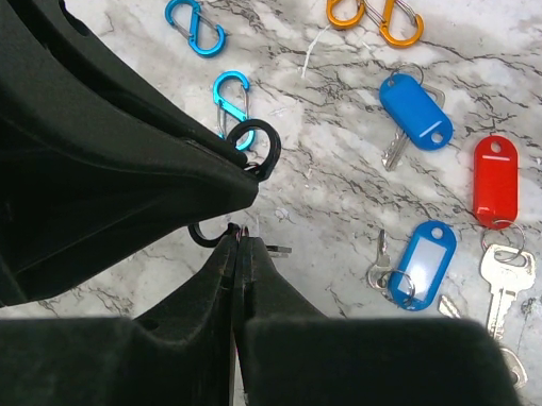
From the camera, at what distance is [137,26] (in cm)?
27.9

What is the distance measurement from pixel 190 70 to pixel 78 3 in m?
0.11

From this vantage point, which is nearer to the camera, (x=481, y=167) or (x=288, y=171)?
(x=481, y=167)

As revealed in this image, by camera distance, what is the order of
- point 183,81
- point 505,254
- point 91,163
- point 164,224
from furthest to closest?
point 183,81 > point 505,254 > point 164,224 > point 91,163

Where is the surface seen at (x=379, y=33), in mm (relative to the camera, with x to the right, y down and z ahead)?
(63, -99, 243)

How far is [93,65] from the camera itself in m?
0.09

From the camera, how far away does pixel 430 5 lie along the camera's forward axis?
24.0cm

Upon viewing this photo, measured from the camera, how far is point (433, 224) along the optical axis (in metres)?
0.22

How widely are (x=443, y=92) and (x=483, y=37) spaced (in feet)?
0.13

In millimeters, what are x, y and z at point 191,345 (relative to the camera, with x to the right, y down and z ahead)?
(-9, 15, 45)

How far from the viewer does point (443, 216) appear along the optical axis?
0.22 metres

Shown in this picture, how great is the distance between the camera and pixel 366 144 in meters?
0.24

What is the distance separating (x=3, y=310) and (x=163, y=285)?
0.12 m

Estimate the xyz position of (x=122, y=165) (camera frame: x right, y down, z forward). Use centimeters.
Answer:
(-3.1, -0.8, 8.6)

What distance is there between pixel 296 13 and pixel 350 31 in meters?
0.04

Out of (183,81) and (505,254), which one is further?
(183,81)

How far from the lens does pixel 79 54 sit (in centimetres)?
8.5

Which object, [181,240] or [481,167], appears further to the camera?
[181,240]

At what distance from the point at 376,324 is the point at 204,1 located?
11.09 inches

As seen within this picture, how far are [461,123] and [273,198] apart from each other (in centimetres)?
11.1

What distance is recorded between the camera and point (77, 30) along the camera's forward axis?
0.295 ft

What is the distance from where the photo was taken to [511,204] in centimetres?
21.3

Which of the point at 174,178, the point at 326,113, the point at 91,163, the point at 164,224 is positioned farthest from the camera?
the point at 326,113
